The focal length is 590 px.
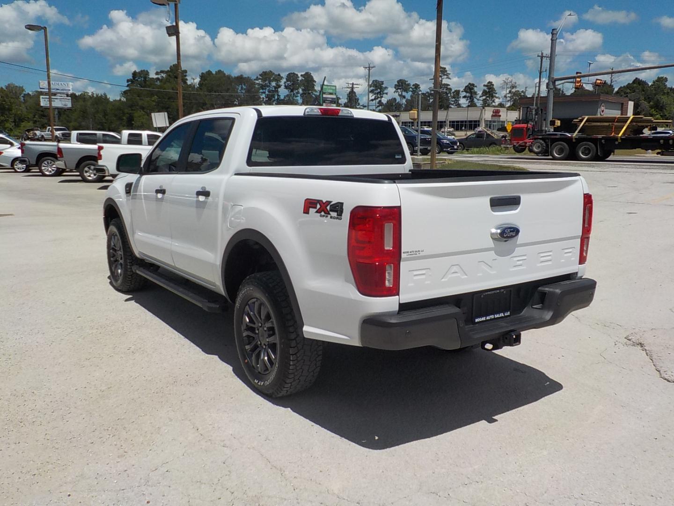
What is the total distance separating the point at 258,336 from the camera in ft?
13.3

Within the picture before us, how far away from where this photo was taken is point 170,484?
9.84ft

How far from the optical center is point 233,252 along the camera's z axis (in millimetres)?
4203

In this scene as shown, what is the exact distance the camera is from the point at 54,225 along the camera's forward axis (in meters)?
11.5

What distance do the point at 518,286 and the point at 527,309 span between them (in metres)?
0.18

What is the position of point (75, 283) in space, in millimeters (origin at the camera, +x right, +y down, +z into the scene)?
(-3103, 364, 6992)

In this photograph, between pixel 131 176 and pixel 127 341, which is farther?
pixel 131 176

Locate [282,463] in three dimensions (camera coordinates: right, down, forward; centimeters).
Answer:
(-29, 114, 321)

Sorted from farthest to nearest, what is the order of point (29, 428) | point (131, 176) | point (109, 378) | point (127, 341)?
1. point (131, 176)
2. point (127, 341)
3. point (109, 378)
4. point (29, 428)

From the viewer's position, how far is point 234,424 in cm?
363

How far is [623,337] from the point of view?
5.27 m

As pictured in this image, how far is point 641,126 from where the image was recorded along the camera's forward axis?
90.1 ft

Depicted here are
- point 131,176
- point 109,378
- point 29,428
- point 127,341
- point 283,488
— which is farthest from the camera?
point 131,176

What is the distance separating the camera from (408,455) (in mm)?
3307

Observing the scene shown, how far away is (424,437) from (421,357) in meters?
1.34

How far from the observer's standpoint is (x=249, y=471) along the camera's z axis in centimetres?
312

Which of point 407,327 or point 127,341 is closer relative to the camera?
point 407,327

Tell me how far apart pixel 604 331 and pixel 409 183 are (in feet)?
10.7

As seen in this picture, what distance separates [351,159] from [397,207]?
75.7 inches

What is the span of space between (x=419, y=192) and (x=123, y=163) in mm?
3971

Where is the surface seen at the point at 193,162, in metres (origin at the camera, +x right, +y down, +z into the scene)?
(-1.22, -0.77, 4.98)

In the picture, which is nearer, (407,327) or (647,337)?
(407,327)

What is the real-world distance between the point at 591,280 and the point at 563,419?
941 millimetres
